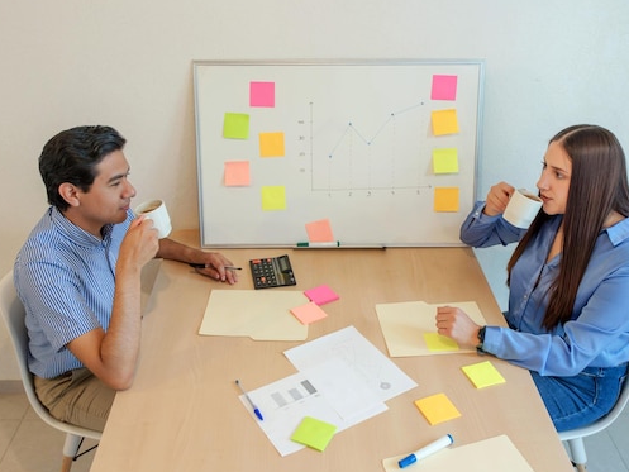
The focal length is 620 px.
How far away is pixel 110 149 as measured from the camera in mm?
1671

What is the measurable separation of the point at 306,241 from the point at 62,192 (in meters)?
0.81

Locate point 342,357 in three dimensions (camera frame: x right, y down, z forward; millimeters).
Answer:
(70, 303, 1532)

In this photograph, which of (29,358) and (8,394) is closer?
(29,358)

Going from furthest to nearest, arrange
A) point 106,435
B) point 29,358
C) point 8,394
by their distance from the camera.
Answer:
point 8,394 → point 29,358 → point 106,435

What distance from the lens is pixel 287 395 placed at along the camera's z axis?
141 centimetres

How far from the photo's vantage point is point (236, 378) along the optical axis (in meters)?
1.46

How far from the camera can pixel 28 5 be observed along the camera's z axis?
1.95 meters

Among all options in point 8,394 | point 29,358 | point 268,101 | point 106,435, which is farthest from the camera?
point 8,394

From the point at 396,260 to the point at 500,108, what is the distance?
24.7 inches

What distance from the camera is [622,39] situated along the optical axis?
6.42 ft

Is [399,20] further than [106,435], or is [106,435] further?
[399,20]

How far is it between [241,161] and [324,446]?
3.57 feet

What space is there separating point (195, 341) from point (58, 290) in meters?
0.36

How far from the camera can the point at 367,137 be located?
204 centimetres

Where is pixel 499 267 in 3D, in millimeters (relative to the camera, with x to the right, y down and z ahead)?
(713, 122, 2350)

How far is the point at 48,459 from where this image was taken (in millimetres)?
2257

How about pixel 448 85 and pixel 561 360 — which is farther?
pixel 448 85

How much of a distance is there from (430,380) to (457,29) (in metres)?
1.14

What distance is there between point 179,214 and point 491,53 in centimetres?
121

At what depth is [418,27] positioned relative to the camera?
6.41ft

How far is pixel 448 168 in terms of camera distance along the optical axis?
205 centimetres

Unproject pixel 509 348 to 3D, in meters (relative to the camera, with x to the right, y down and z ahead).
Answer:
(0.48, 0.28, 1.49)
